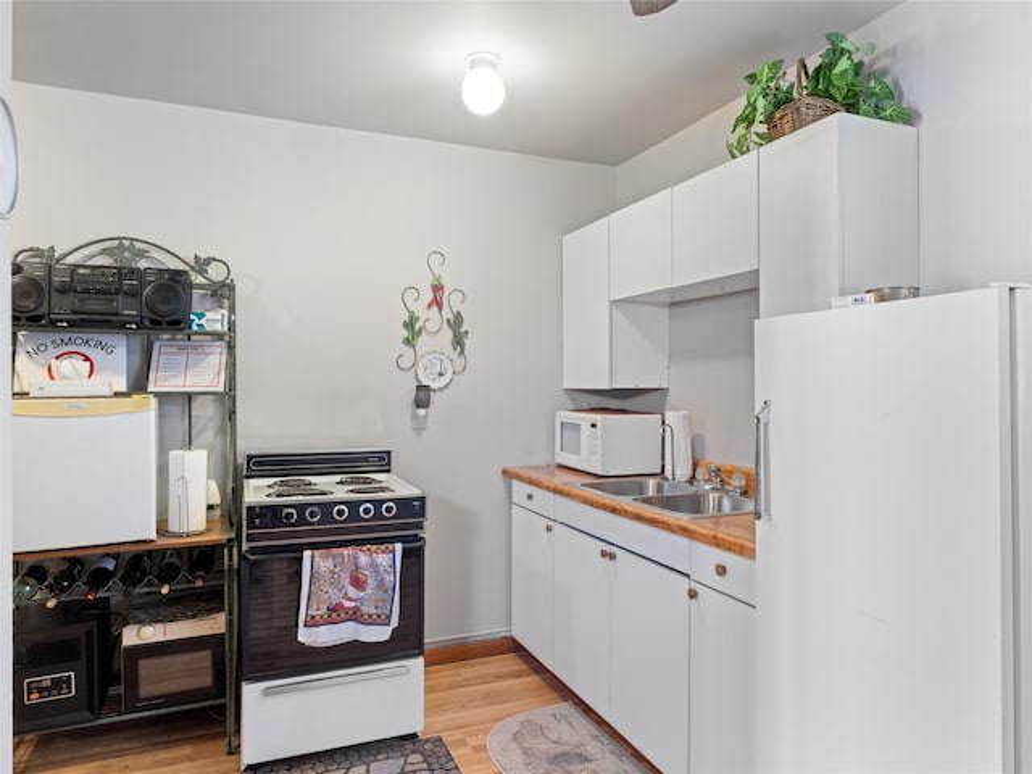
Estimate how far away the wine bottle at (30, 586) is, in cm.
261.5
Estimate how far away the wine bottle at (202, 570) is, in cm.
285.9
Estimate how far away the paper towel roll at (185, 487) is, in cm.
260.2
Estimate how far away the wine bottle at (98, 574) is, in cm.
267.4
